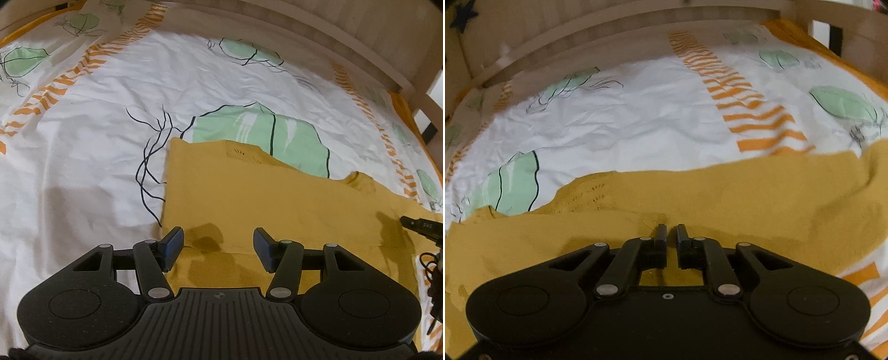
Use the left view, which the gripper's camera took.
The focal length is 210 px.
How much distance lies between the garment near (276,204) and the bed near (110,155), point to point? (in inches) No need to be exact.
8
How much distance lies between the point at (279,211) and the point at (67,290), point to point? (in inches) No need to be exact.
8
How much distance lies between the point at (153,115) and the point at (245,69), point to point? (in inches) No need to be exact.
12
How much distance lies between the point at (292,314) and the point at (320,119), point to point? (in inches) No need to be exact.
16
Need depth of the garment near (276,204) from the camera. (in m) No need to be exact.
0.22
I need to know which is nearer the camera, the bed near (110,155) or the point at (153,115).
bed near (110,155)
